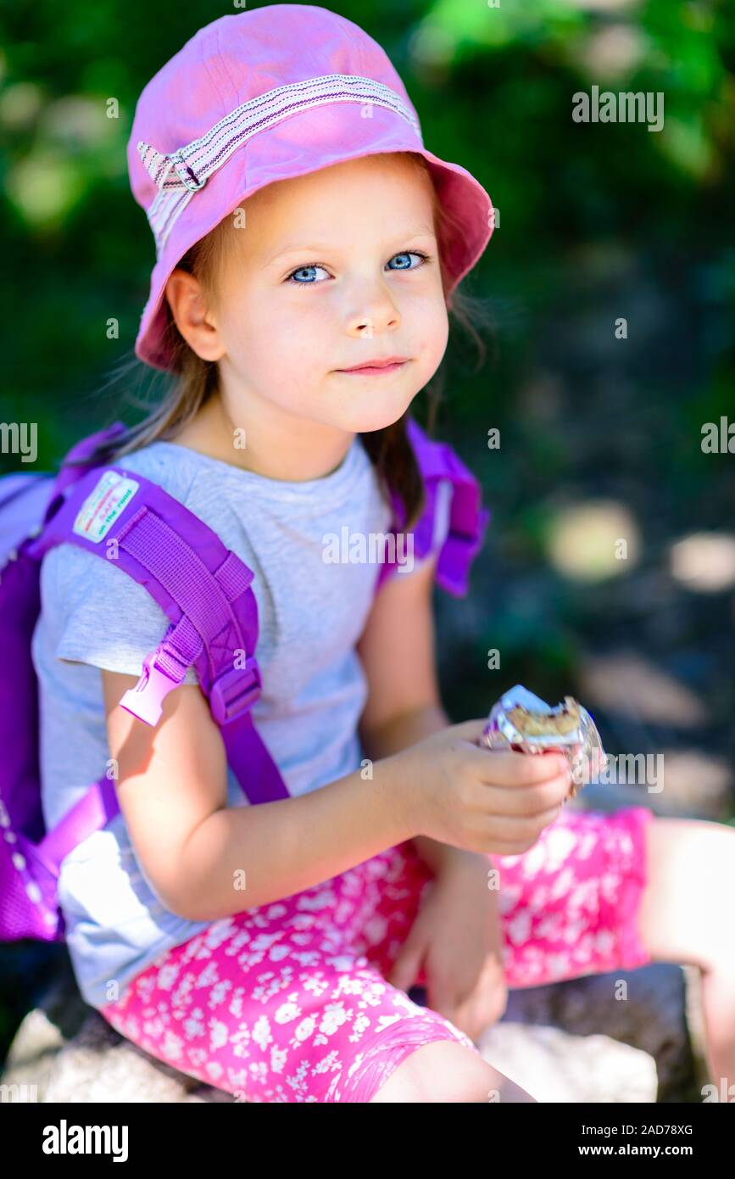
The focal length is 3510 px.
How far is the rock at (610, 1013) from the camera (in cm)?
192.9
